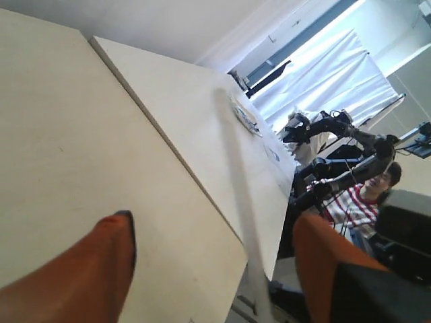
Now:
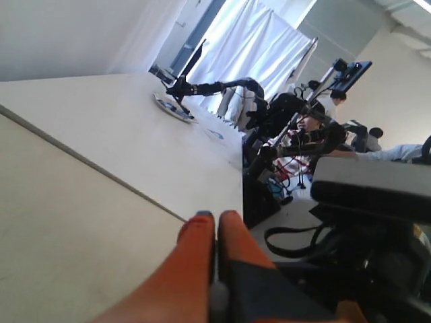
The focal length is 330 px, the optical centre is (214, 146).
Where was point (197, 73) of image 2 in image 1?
[272, 90]
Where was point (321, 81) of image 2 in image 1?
[401, 139]
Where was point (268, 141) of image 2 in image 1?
[323, 179]
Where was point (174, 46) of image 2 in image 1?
[258, 58]
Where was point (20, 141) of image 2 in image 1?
[115, 99]
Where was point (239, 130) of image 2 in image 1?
[295, 159]
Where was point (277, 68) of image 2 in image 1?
[352, 110]
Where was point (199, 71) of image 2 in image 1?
[273, 89]
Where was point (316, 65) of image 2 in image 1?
[391, 122]
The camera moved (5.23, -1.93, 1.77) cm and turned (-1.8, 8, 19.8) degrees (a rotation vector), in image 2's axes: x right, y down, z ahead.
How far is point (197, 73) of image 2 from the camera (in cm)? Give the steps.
Same point in image 1: (272, 90)
Lens distortion: small
Without the rotation = (272, 90) rotated by (1.8, -8, -19.8) degrees = (202, 72)
Shift in x = 202 - 197 = 5 px, too small to triangulate
Depth: about 405.7 cm
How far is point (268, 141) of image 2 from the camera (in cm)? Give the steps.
Same point in image 1: (323, 179)
Lens distortion: small
Without the rotation = (323, 179) rotated by (1.8, -8, -19.8) degrees = (277, 138)
Shift in x = 277 - 268 = 9 px, too small to triangulate
Depth: about 190.6 cm
